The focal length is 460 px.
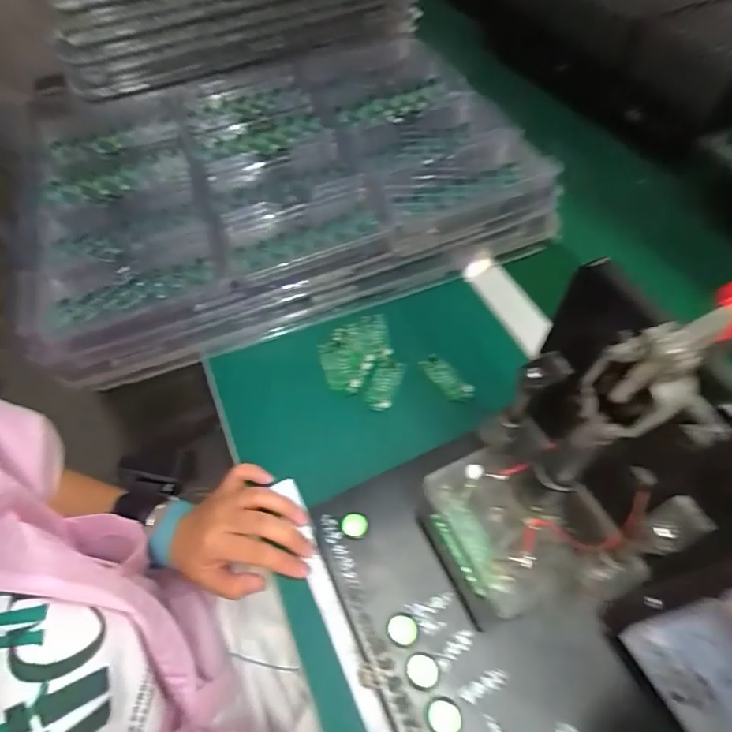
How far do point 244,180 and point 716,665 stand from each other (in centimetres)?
58.1

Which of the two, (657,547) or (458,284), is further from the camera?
(458,284)

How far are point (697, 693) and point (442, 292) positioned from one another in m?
0.388

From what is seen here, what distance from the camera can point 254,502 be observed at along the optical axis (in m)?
0.365

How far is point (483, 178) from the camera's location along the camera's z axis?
51.6cm

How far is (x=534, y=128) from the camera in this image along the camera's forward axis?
75.2 cm

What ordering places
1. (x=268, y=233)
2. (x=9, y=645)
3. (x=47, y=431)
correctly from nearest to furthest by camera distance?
(x=9, y=645)
(x=47, y=431)
(x=268, y=233)

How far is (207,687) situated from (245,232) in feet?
1.408

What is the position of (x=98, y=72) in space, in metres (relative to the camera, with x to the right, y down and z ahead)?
(-0.382, -0.419, 0.660)

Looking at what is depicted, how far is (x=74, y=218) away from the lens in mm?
520

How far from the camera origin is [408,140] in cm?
56.3

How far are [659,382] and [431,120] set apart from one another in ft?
1.756

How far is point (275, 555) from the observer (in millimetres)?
350

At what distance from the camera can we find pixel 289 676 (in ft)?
1.552

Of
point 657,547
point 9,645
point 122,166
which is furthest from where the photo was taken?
point 122,166

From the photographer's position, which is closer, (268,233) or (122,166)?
(268,233)

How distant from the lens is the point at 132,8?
61.8 centimetres

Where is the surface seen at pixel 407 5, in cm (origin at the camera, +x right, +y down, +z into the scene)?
(6.9, -60.0, 76.7)

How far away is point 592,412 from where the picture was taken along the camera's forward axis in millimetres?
174

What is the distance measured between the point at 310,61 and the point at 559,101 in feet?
1.339

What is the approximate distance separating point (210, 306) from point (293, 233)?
0.122 metres

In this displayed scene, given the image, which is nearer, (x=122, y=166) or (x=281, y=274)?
(x=281, y=274)

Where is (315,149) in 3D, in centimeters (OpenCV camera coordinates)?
(-6.1, -26.5, 56.5)
